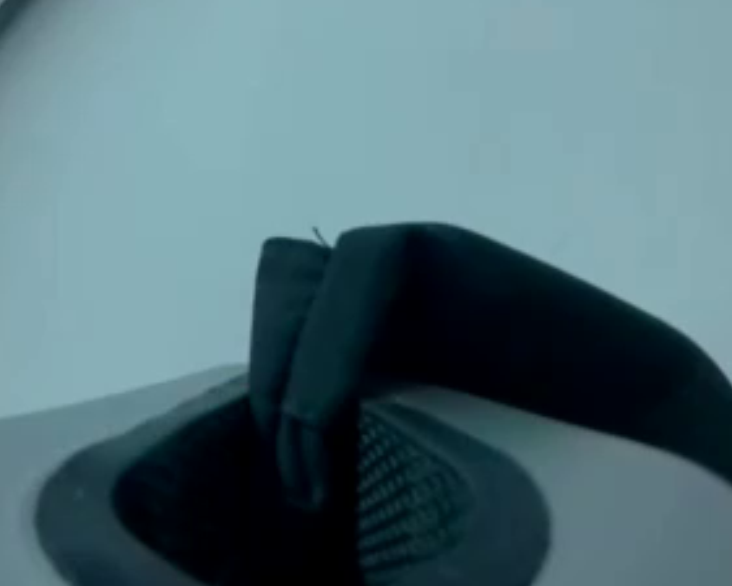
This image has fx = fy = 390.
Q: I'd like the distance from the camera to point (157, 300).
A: About 0.706 metres from the camera.
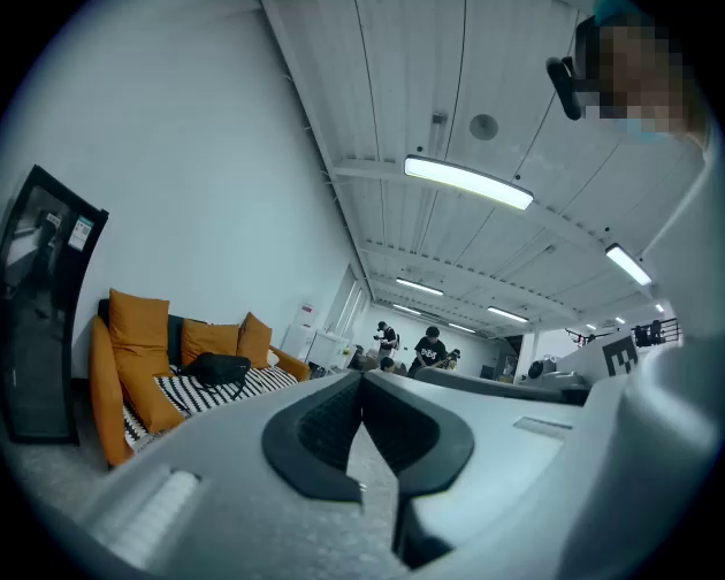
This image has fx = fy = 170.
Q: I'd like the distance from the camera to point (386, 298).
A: About 5.624 metres from the camera.
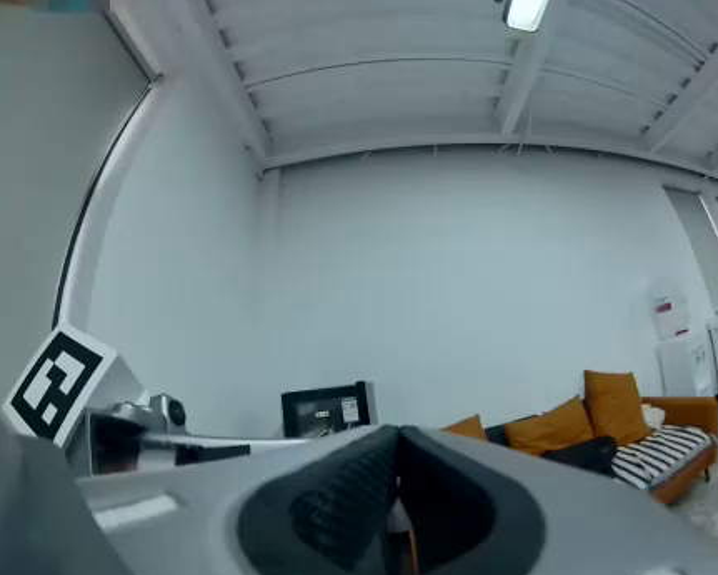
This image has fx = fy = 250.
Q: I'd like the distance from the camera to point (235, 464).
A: About 0.067 metres from the camera.
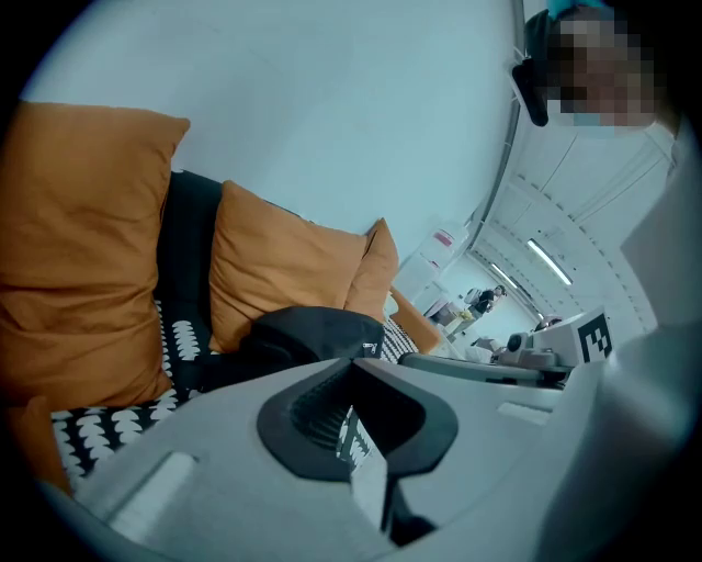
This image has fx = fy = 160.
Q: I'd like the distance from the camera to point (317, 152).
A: About 0.414 metres from the camera.
